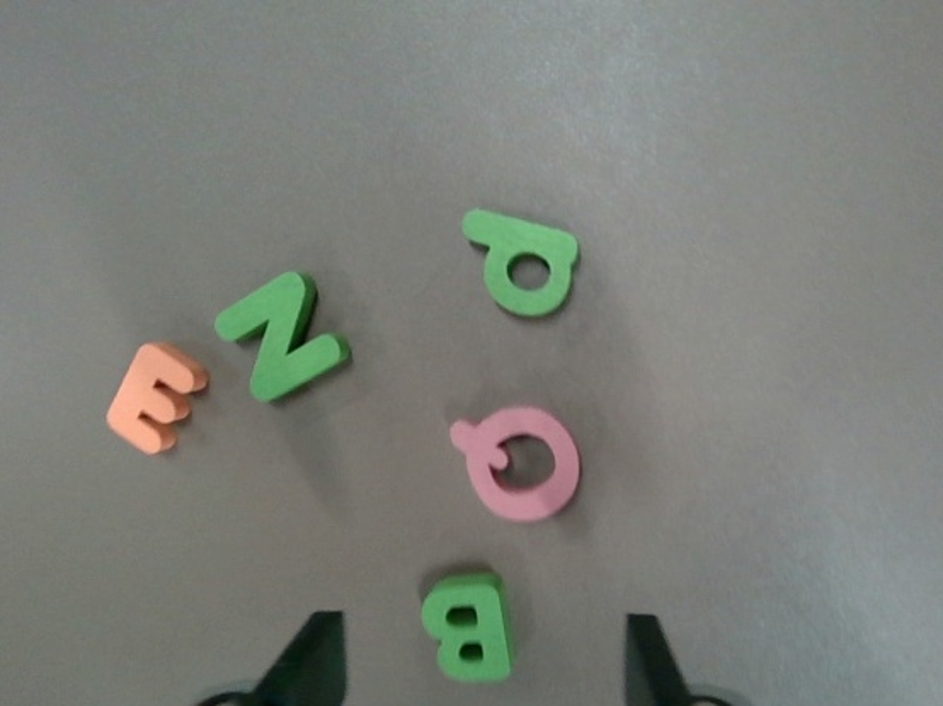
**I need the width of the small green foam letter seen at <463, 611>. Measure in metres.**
The small green foam letter seen at <463, 611> has a width of 0.025m.

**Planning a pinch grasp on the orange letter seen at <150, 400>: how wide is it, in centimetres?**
The width of the orange letter seen at <150, 400> is 2.2cm.

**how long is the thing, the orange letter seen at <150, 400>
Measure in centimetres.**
A ruler laid along the orange letter seen at <150, 400> would read about 3.3cm.

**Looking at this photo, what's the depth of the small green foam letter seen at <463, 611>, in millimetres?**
The small green foam letter seen at <463, 611> has a depth from the camera of 205mm.

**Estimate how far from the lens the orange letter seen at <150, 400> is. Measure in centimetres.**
From the lens, the orange letter seen at <150, 400> is about 20.2cm away.

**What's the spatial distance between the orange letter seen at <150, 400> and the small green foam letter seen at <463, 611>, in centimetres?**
The Euclidean distance from the orange letter seen at <150, 400> to the small green foam letter seen at <463, 611> measures 11.7cm.

